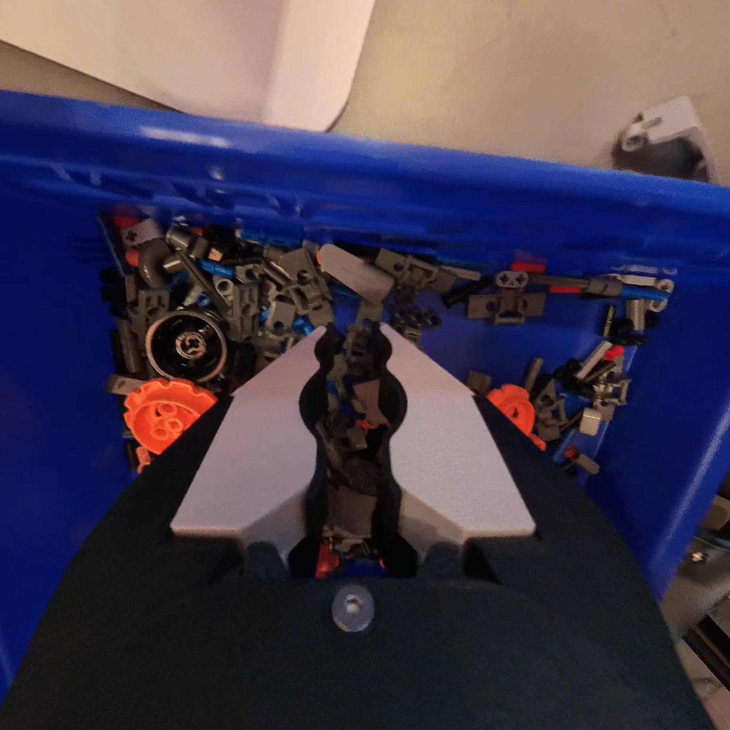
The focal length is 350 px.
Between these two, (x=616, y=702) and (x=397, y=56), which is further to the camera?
(x=397, y=56)

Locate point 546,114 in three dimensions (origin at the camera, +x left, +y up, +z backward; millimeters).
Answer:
(-77, 108, -153)

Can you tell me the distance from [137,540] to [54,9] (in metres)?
0.182

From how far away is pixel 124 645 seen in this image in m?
0.045

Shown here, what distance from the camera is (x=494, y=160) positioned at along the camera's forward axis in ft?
0.203

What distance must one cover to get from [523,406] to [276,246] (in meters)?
0.139

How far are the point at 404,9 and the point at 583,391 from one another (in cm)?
18.9

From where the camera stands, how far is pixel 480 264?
0.527ft

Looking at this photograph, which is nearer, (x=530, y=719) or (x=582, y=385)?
(x=530, y=719)

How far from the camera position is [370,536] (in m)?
0.193

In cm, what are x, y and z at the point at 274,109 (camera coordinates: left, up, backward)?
(3.6, 10.2, -13.8)

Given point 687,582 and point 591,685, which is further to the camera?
point 687,582

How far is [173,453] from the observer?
0.077 metres

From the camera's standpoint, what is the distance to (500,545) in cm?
6.2

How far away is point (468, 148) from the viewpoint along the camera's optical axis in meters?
0.154

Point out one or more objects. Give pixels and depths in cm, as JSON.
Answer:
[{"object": "black wheel", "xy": [186, 346], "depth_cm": 14.5}, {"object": "blue bin", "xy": [344, 181], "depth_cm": 6.8}, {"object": "orange gear", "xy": [164, 412], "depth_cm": 13.8}]

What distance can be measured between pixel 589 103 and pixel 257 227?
15.1 centimetres

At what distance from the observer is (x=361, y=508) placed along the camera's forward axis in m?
0.181
